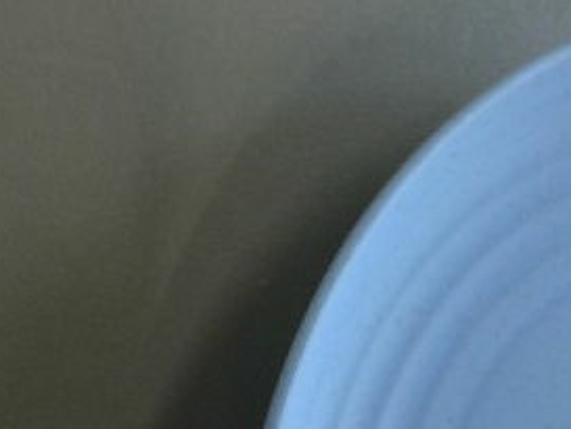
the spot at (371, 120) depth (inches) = 8
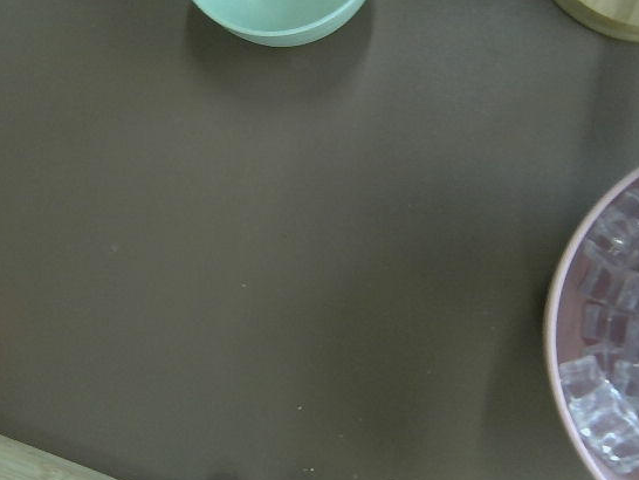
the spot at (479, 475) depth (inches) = 13
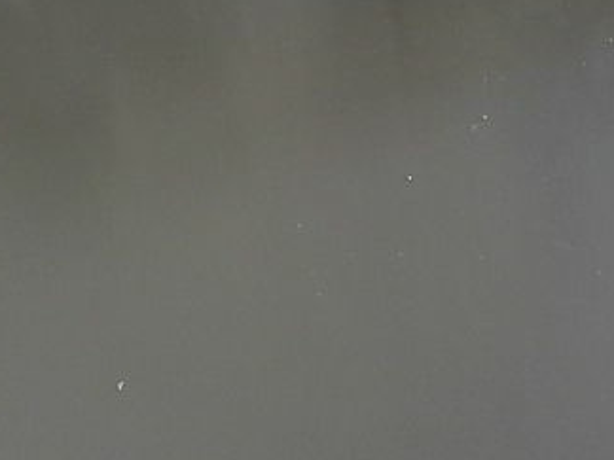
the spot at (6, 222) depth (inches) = 17
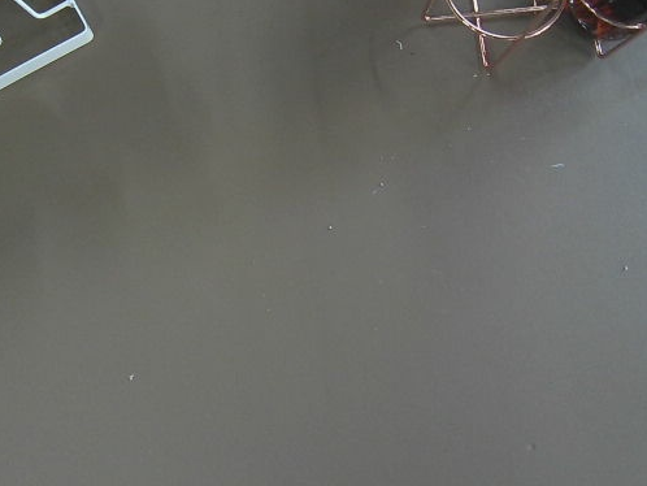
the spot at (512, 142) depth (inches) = 17
